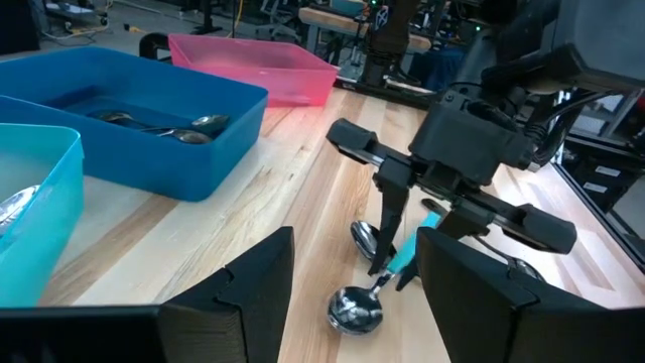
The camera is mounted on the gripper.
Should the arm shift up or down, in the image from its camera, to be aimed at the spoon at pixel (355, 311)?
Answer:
down
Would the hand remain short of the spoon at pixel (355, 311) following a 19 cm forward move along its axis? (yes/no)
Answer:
no
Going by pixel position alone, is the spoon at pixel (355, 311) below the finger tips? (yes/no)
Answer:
yes
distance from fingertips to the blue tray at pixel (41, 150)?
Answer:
27.5 cm
